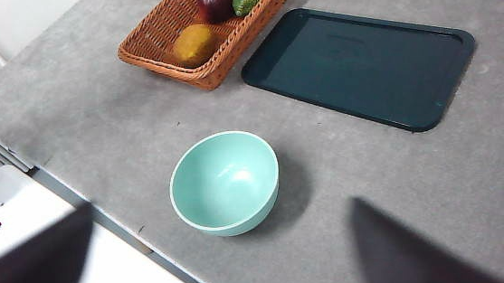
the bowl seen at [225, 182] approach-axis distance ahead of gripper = 314 millimeters
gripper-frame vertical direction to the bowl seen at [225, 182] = down
